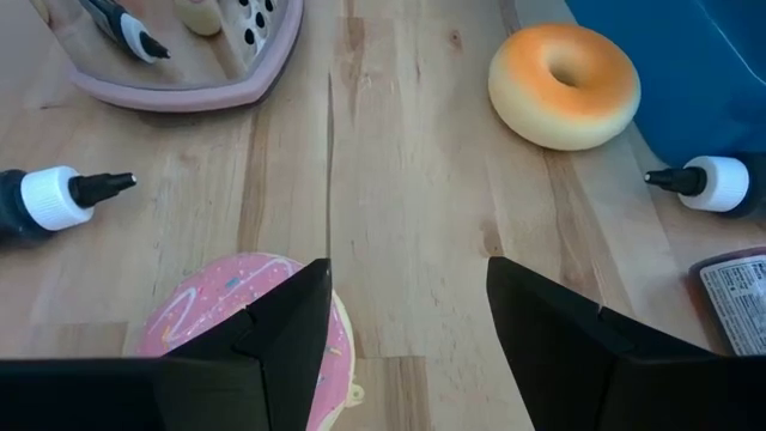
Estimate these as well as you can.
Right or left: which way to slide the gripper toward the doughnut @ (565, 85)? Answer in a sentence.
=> For the doughnut @ (565, 85), it's right.
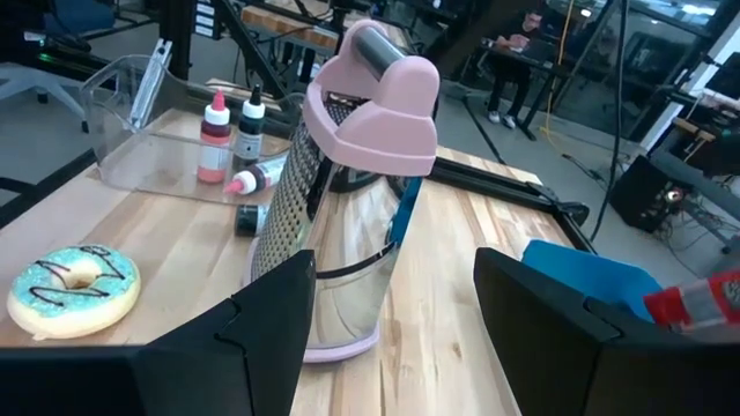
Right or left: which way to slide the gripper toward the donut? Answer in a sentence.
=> For the donut, it's left.
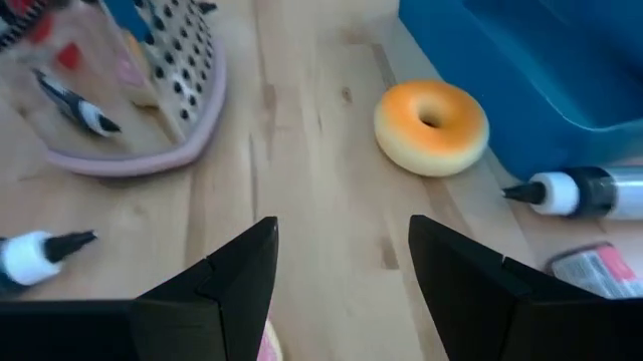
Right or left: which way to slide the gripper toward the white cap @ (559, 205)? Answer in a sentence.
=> For the white cap @ (559, 205), it's right.
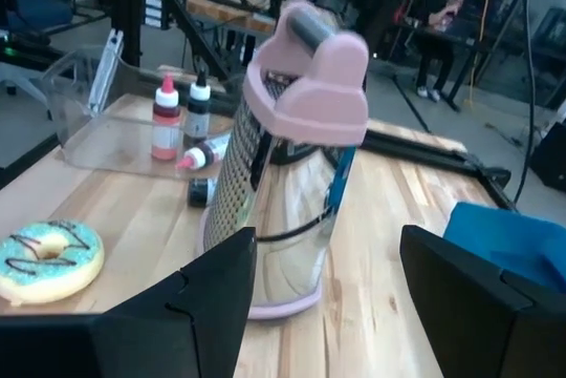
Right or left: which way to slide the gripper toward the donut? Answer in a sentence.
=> For the donut, it's left.
